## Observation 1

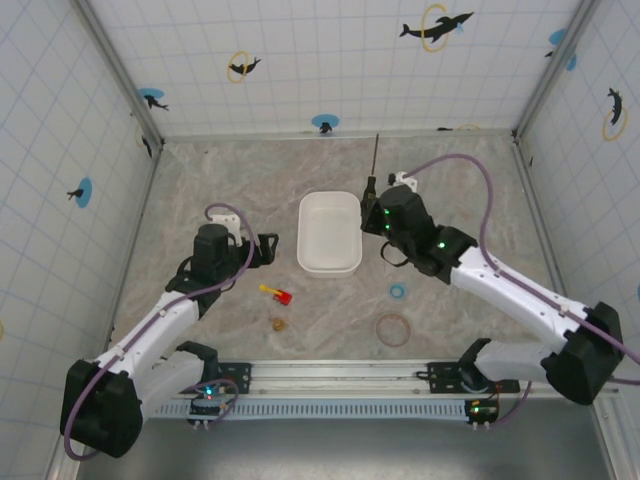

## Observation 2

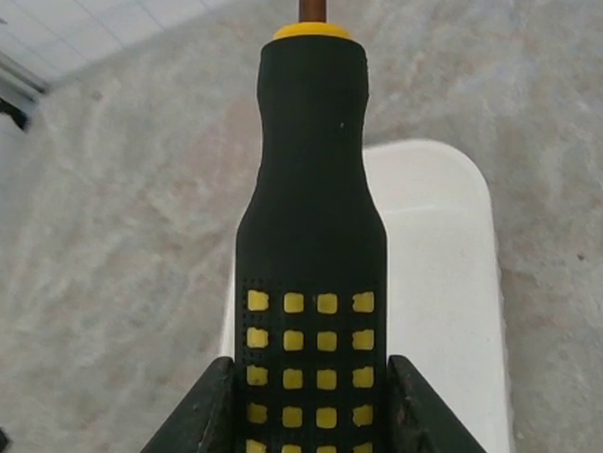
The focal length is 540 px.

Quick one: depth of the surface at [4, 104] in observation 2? 78.5 cm
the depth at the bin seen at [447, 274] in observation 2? 34.0 cm
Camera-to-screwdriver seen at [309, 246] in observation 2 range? 8.0 cm
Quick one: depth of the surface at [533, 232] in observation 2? 32.5 cm
